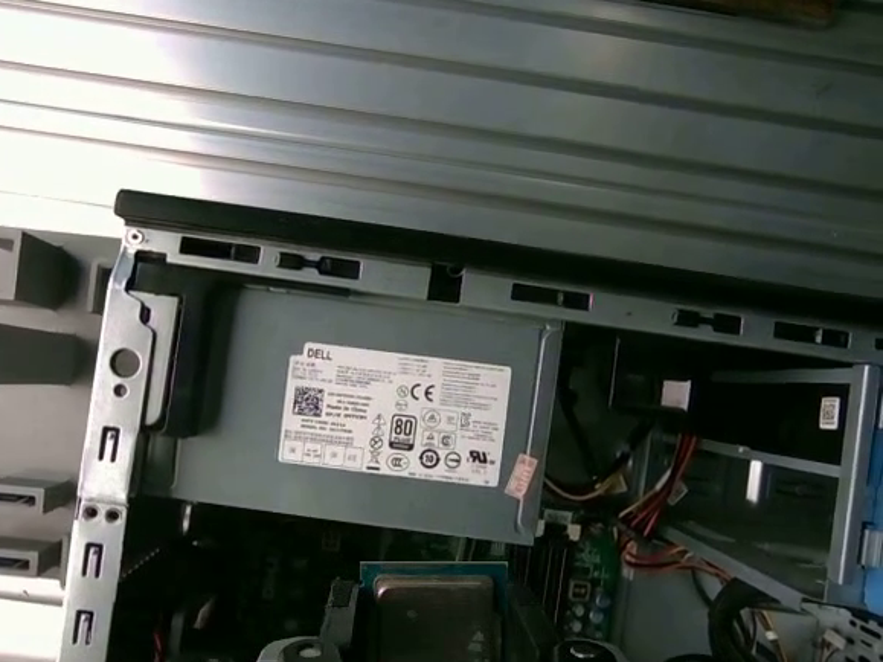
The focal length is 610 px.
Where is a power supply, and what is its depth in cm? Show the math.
Pixel: (366, 404)
Opposite edges: (193, 385), (548, 434)
Apparent size = sqrt((548 - 193)^2 + (434 - 385)^2) = 358 px
True size: about 12.4 cm
Distance from the camera = focal length * true size / apparent size = 610 * 12.4 / 358 = 21.1 cm
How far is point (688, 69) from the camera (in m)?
0.378
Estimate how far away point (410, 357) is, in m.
0.212
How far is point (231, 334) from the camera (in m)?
0.210
